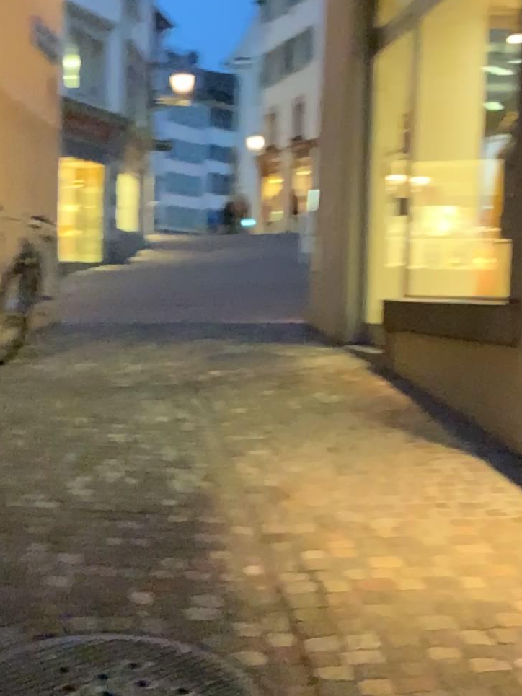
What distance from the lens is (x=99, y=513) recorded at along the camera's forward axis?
4.06 m

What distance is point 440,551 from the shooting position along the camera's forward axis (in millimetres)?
3761

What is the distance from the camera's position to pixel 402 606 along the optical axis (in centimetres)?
332

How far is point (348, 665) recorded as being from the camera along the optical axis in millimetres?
2928

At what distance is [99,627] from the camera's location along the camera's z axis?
306cm
